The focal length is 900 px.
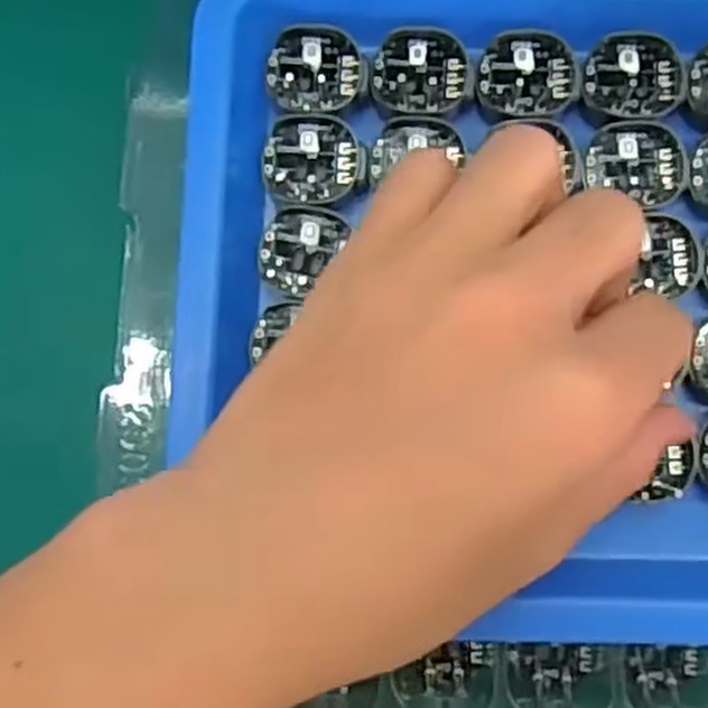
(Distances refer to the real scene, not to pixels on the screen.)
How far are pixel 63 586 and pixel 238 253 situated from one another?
0.317 ft

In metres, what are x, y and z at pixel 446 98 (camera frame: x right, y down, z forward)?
(0.026, -0.072, 0.247)

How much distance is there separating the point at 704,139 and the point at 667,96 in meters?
0.016

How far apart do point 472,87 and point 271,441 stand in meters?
0.127

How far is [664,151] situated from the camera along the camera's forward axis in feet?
0.790

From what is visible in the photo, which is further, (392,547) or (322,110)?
(322,110)

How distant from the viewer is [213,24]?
24.0 centimetres

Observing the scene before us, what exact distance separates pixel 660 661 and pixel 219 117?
199 millimetres

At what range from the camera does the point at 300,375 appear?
17.7 centimetres

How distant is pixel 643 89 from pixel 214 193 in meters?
0.121

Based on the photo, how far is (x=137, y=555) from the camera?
17.1cm

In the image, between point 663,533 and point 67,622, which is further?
point 663,533

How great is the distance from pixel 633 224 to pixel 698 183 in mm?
69

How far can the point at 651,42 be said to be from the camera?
241 millimetres

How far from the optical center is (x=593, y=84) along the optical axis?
243 mm

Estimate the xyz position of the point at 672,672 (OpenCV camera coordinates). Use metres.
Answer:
(0.093, 0.093, 0.262)

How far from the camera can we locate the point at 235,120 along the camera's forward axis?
24.2 centimetres

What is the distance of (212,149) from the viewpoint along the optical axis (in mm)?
238

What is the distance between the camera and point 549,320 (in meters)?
0.161

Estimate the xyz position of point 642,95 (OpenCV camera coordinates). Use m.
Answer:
(0.081, -0.072, 0.242)

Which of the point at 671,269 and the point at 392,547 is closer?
the point at 392,547
